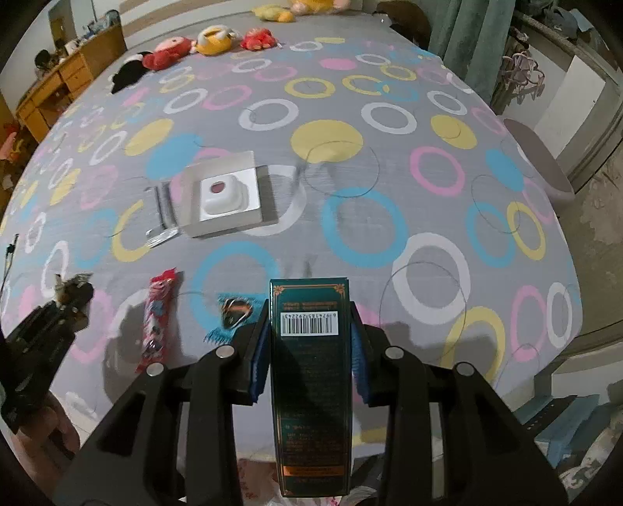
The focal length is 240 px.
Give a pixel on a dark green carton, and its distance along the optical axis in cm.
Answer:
(312, 389), 8.9 cm

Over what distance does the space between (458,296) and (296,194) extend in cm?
23.4

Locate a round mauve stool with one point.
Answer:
(541, 162)

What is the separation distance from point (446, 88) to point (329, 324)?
0.685 meters

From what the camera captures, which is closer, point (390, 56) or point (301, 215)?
point (301, 215)

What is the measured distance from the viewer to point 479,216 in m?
0.286

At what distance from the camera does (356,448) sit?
0.179 metres

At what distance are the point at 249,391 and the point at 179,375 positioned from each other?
0.091 feet

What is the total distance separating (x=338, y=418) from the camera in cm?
8.5

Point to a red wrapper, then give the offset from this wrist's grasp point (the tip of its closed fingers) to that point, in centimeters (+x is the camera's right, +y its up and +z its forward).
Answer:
[157,316], offset (-15.8, -3.1, 7.3)

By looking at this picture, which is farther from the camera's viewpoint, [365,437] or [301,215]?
[301,215]

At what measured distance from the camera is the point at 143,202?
0.289 m

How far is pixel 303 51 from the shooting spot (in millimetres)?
533

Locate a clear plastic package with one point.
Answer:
(162, 218)

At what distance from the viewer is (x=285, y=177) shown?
0.305 m

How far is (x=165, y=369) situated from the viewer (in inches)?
2.46

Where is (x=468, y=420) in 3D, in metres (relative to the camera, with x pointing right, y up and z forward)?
(0.042, -0.046, 0.041)

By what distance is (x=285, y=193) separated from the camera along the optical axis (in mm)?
294

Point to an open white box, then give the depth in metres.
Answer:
(226, 195), 0.265 metres

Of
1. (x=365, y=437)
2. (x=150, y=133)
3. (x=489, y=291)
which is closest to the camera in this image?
(x=365, y=437)

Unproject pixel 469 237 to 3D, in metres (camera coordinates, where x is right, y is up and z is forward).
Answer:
(0.211, 0.017, 0.271)

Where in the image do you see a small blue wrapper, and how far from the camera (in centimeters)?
(234, 316), 20.7 centimeters

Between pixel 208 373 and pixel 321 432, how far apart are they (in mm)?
58
